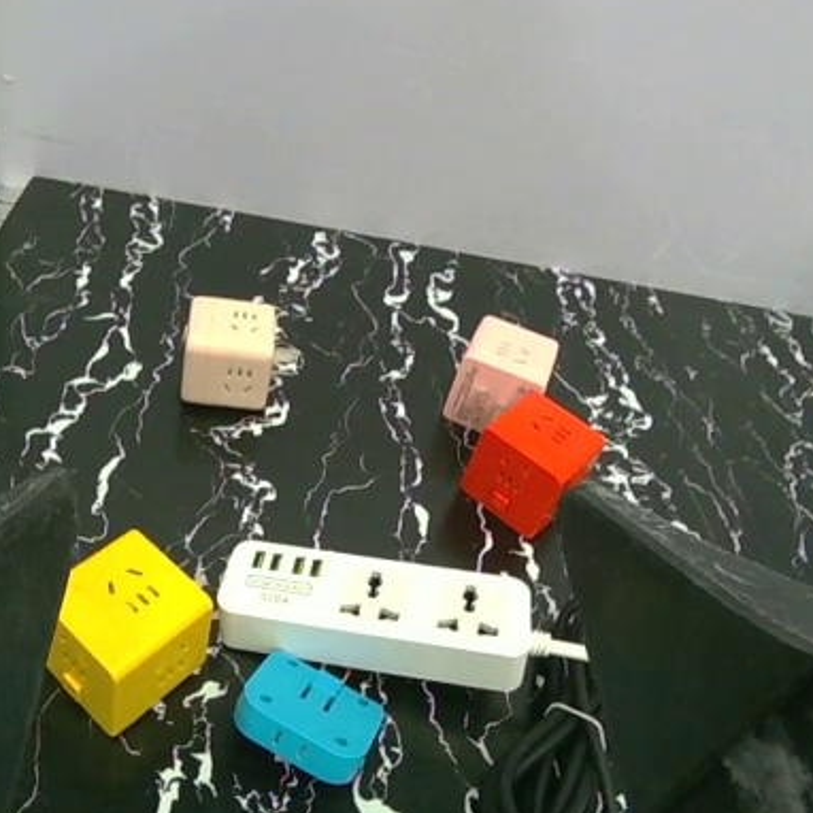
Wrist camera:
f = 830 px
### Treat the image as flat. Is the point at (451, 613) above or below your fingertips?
Below

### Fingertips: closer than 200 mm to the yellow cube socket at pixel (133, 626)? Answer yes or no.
No

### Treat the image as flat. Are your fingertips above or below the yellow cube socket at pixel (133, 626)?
Above

